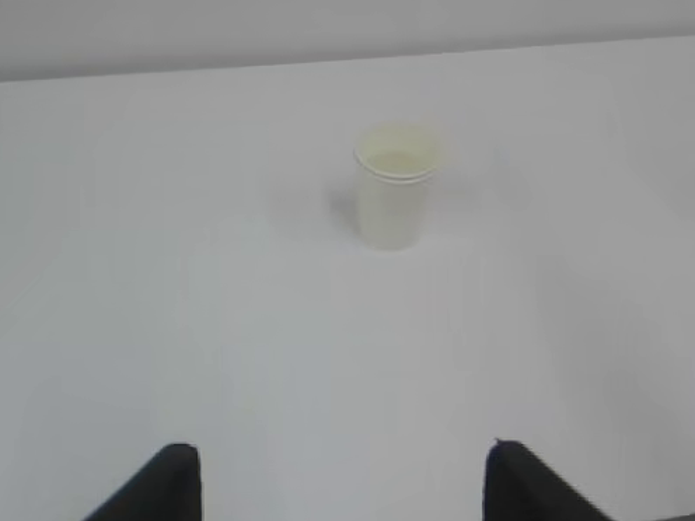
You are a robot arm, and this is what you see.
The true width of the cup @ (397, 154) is 5.5 cm.
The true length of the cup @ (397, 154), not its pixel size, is 10.0 cm.
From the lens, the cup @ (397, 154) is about 54.4 cm away.
